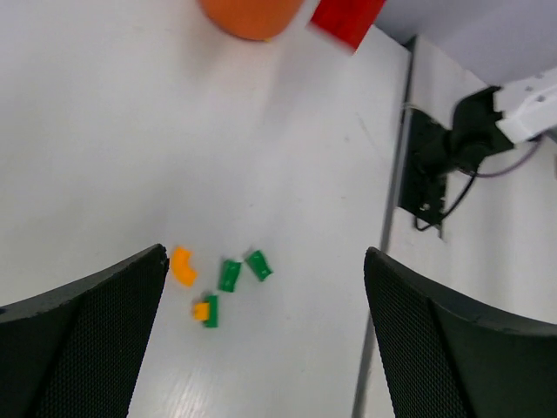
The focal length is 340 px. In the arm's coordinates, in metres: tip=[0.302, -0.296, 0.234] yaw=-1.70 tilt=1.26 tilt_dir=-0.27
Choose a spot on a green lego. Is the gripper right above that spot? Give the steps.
Green lego: pixel (256, 260)
Spot straight below the gripper: (179, 295)
Gap right in the image ≈ 0.078 m
Gap up in the image ≈ 0.041 m
Image right, in the arm's axes = (cos(yaw), sin(yaw)) = (cos(-1.70), sin(-1.70)) = (-0.129, -0.992)
Image up, in the arm's axes = (-sin(yaw), cos(yaw)) = (0.992, -0.129)
Move = gap right × image right + gap up × image up = 0.078 × (-0.129, -0.992) + 0.041 × (0.992, -0.129) = (0.031, -0.083) m
Target = tip + move = (0.302, -0.296) + (0.031, -0.083) = (0.333, -0.379) m
Length of the move = √(0.031² + (-0.083)²) = 0.089 m
Lined up (within 0.02 m)? 0.089 ≥ 0.02, so no
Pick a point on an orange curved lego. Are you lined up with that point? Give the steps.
Orange curved lego: pixel (184, 273)
Spot straight below the gripper: (179, 295)
Gap right in the image ≈ 0.002 m
Gap up in the image ≈ 0.020 m
Image right, in the arm's axes = (cos(yaw), sin(yaw)) = (cos(-1.70), sin(-1.70)) = (-0.129, -0.992)
Image up, in the arm's axes = (-sin(yaw), cos(yaw)) = (0.992, -0.129)
Move = gap right × image right + gap up × image up = 0.002 × (-0.129, -0.992) + 0.020 × (0.992, -0.129) = (0.020, -0.005) m
Target = tip + move = (0.302, -0.296) + (0.020, -0.005) = (0.322, -0.301) m
Length of the move = √(0.020² + (-0.005)²) = 0.021 m
Lined up (within 0.02 m)? 0.021 ≥ 0.02, so no
